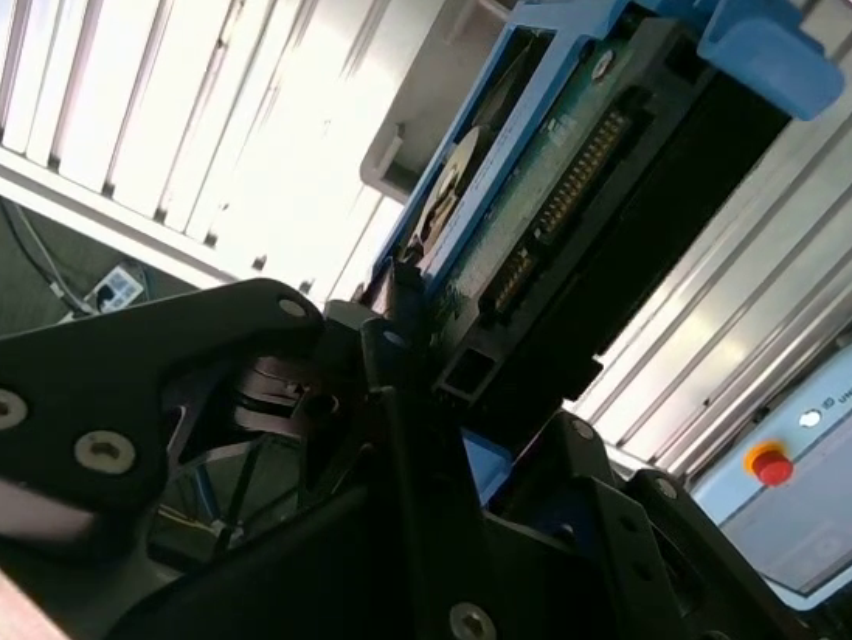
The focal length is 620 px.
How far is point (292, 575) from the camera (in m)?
0.07
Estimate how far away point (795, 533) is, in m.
0.58
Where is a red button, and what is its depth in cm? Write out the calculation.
Position in the image: (770, 466)
Endpoints: (759, 454), (785, 480)
Size in pixels = √((785 − 759)² + (480 − 454)²) = 37 px
Real size ≈ 3.0 cm
Distance from the camera = focal length × real size / size in pixels = 620 × 3.0 / 37 = 50.3 cm
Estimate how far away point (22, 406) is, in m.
0.07
